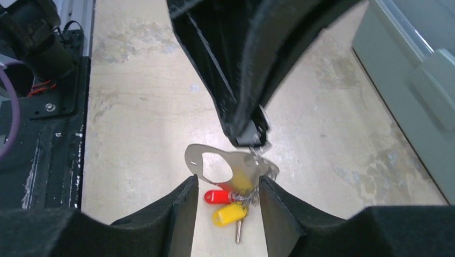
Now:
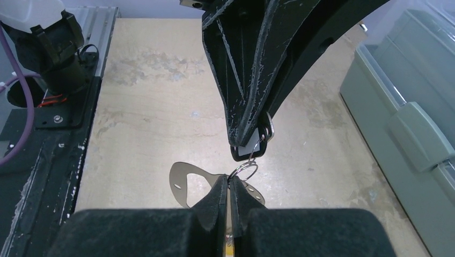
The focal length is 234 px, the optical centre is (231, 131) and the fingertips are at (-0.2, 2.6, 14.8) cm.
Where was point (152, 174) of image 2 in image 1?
[155, 156]
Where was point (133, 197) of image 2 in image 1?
[139, 181]
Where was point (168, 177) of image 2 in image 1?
[172, 157]
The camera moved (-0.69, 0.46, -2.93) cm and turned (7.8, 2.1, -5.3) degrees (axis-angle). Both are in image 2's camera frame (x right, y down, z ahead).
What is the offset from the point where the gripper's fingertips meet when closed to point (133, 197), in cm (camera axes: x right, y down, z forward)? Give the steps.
Match in image 1: (139, 181)
Lens distortion: small
Corrected for the turn = (139, 181) rotated by (-7.8, -2.1, 5.3) degrees = (119, 207)
Disparity in x = 119 - 133 = -14 px
Pixels from centre = 119 - 231 = -112 px
Depth = (focal length * move right - pixels from centre * move ahead) / disparity = (234 * (-0.69) - (-112) * (-2.93)) / (-14) = (-161.46 - 328.16) / (-14) = -489.62 / (-14) = 35.0 cm
Right of the camera = (x - centre x) * depth / focal length = (133 - 231) * 35.0 / 234 = -14.7 cm
Down from the camera = (y - centre y) * depth / focal length = (197 - 131) * 35.0 / 234 = 9.9 cm
Offset = (right, down, depth) - fingertips = (-14.7, 9.9, 35.0) - (-0.2, 2.6, 14.8) = (-14.5, 7.3, 20.2) cm
Would closing now pinch that exact spot? no
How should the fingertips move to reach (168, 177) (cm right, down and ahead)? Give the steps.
Match in image 1: (172, 157)
Lens distortion: small
Corrected for the turn = (172, 157) rotated by (-7.8, -2.1, 5.3) degrees = (158, 184)
Disparity in x = 158 - 168 = -10 px
Pixels from centre = 158 - 231 = -73 px
Depth = (focal length * move right - pixels from centre * move ahead) / disparity = (234 * (-0.69) - (-73) * (-2.93)) / (-10) = (-161.46 - 213.89) / (-10) = -375.35 / (-10) = 37.5 cm
Right of the camera = (x - centre x) * depth / focal length = (168 - 231) * 37.5 / 234 = -10.1 cm
Down from the camera = (y - centre y) * depth / focal length = (177 - 131) * 37.5 / 234 = 7.4 cm
Offset = (right, down, depth) - fingertips = (-10.1, 7.4, 37.5) - (-0.2, 2.6, 14.8) = (-9.9, 4.8, 22.7) cm
Would closing now pinch that exact spot? no
